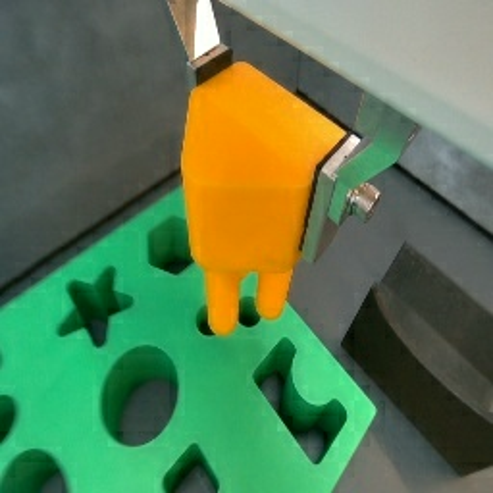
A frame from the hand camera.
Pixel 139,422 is 0 cm above the table.
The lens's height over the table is 26 cm.
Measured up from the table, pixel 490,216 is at 2 cm.
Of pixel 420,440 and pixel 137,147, pixel 420,440 is lower.
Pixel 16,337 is 5 cm above the table.
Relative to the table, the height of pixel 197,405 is 5 cm.
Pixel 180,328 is 5 cm above the table.
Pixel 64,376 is 5 cm above the table.
